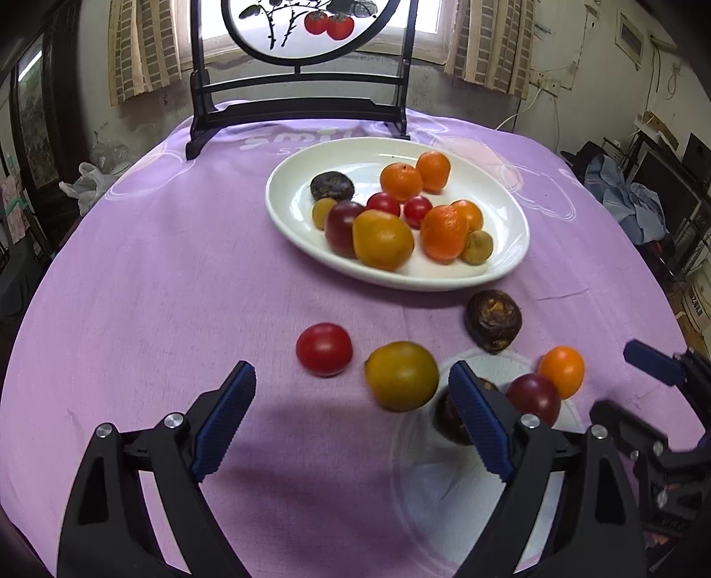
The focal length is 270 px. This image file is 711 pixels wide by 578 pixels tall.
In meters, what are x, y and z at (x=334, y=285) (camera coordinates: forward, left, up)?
(0.201, 0.012, 0.005)

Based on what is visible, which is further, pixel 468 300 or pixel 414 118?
pixel 414 118

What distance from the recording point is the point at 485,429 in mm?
75

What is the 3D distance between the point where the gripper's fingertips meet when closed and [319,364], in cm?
2.4

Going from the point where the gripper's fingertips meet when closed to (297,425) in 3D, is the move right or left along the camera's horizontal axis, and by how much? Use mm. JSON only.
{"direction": "left", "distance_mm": 31}

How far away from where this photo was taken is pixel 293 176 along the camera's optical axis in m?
0.264

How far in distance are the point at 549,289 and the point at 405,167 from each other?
7.46 inches

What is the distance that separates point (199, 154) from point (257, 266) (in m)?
0.303

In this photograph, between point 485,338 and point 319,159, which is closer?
point 485,338

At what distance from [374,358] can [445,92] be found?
1.128 meters

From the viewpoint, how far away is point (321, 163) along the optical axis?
29.2 cm

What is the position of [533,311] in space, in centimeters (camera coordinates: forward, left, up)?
(20.1, -15.9, -1.6)

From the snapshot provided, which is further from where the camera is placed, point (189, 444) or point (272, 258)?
point (272, 258)

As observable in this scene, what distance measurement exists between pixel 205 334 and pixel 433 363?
0.148m

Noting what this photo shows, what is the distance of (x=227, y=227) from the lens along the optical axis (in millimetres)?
234

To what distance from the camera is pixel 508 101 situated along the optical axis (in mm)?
788

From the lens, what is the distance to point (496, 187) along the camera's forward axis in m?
0.271

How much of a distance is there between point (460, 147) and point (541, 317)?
0.328 metres

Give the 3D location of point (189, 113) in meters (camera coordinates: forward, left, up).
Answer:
(0.805, 0.675, 0.746)

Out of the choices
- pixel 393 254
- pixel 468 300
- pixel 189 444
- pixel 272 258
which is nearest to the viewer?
pixel 189 444

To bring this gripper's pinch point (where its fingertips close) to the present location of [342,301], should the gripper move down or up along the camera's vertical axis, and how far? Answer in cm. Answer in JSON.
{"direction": "up", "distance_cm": 2.9}

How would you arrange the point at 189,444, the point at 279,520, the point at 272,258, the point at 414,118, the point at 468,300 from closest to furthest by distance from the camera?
the point at 189,444
the point at 279,520
the point at 468,300
the point at 272,258
the point at 414,118

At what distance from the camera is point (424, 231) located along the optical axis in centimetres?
20.6

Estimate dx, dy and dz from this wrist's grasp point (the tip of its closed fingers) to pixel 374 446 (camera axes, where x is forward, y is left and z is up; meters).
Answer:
(0.005, -0.013, -0.051)

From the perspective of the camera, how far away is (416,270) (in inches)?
8.25

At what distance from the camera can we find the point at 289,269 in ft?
0.683

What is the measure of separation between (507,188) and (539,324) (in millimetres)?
231
